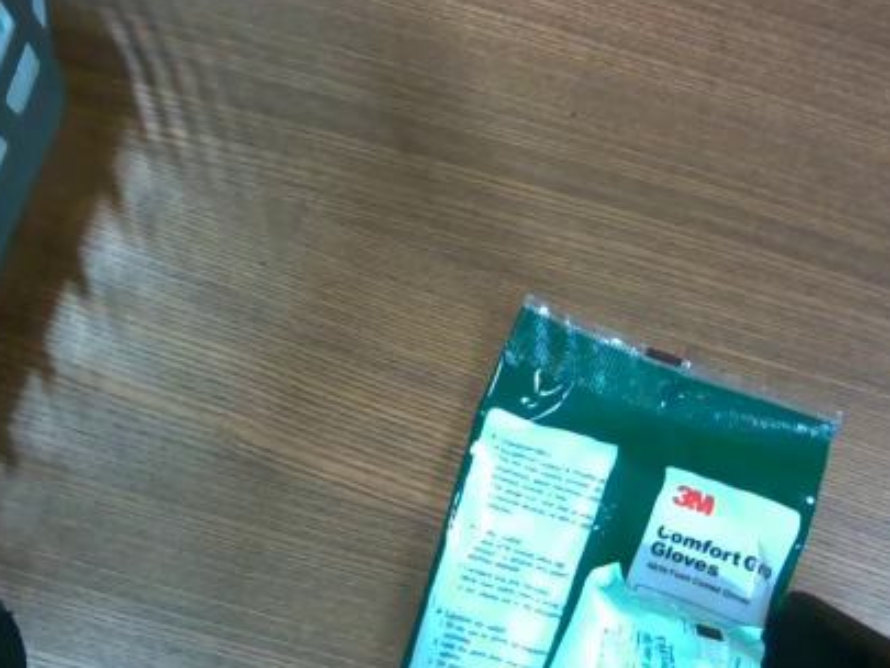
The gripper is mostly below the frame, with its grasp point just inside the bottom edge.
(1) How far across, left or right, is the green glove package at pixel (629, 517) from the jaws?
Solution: 9 cm right.
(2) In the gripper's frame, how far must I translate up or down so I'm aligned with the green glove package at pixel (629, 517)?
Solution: 9 cm down.
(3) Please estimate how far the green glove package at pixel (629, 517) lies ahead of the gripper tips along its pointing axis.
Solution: About 15 cm.
